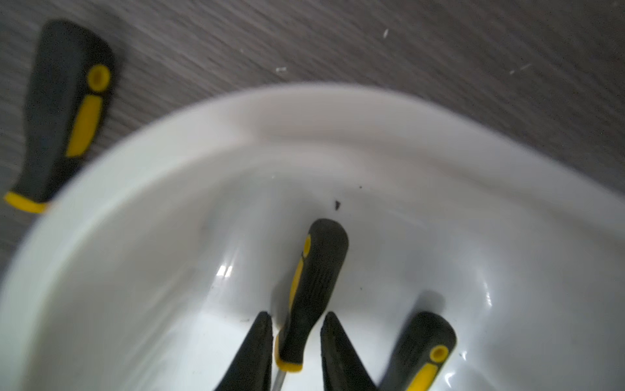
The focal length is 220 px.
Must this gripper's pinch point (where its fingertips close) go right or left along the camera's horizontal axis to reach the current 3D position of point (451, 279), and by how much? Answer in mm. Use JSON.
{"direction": "right", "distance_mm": 70}

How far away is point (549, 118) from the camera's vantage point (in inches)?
3.65

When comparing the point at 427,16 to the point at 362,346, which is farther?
the point at 362,346

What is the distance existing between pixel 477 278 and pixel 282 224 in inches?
3.75

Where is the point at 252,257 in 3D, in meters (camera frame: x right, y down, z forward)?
(-0.021, 0.024, 0.095)

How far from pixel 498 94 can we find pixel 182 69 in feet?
0.41

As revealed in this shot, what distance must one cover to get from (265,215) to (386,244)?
55 mm

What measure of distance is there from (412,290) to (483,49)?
3.91 inches

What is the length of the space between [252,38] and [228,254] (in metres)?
0.08

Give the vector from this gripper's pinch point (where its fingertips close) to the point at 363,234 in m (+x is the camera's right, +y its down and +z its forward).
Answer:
(0.027, -0.035, 0.001)

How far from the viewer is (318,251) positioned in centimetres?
8.3

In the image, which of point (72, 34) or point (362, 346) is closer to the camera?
point (72, 34)

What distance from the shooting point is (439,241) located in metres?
0.10

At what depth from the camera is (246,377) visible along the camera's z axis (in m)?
0.06

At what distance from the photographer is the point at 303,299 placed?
0.276ft

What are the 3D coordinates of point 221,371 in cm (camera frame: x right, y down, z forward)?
(-3.8, 7.9, 10.6)

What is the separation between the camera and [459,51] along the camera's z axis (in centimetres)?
8.6

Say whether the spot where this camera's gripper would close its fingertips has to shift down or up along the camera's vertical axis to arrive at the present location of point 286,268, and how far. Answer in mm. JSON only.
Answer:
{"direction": "up", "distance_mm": 21}

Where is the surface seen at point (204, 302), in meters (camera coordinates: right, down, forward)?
(-0.043, 0.044, 0.098)

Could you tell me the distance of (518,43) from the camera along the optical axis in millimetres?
86

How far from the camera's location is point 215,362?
4.11 inches

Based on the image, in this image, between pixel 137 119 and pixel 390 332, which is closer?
pixel 137 119

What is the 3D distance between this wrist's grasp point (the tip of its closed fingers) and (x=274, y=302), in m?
0.01

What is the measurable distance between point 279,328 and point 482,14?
0.483ft

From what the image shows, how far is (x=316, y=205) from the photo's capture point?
0.09 m
